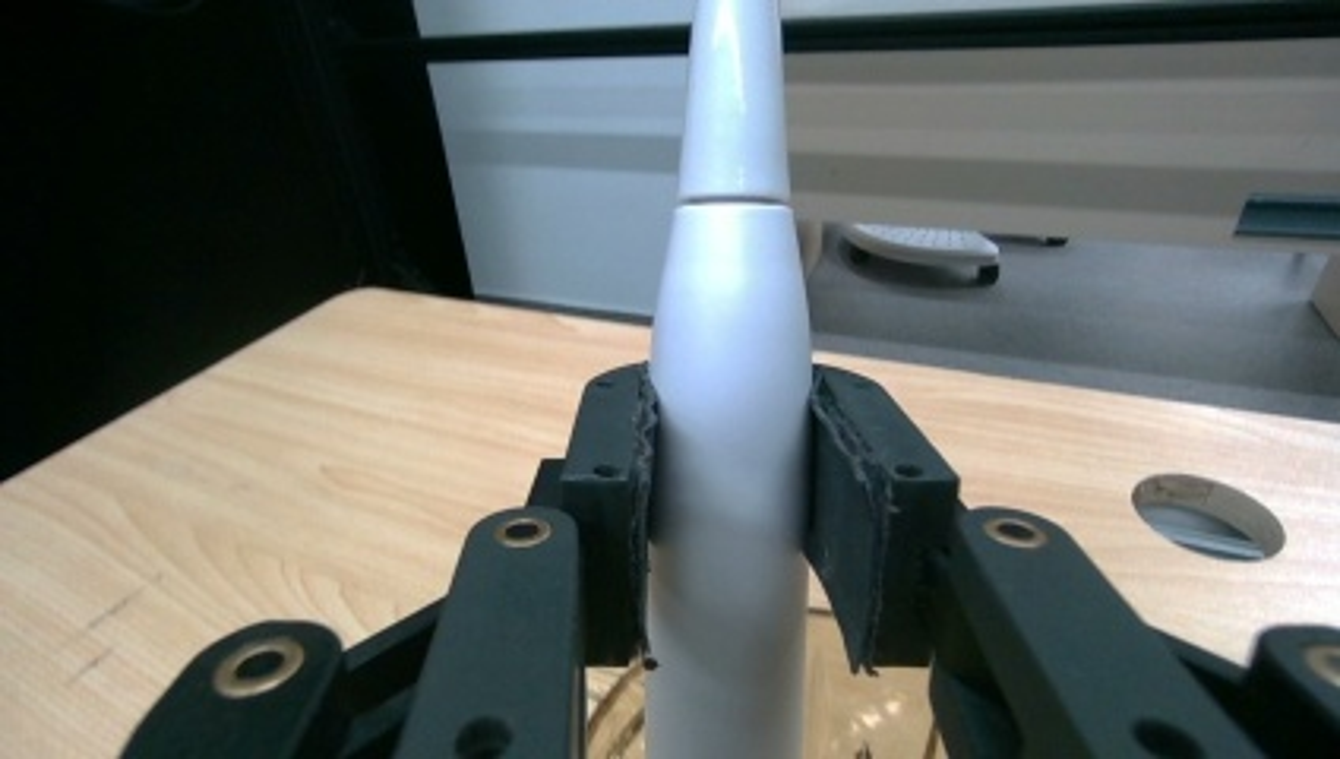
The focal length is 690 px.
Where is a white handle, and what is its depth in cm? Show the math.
Position in the image: (728, 475)
Endpoints: (652, 378), (810, 380)
Apparent size = √((810 − 652)² + (380 − 378)²) = 158 px
Real size ≈ 2.3 cm
Distance from the camera = focal length × real size / apparent size = 690 × 2.3 / 158 = 10.0 cm
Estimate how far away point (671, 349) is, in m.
0.10
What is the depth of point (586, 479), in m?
0.07
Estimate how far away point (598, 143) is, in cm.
138.4
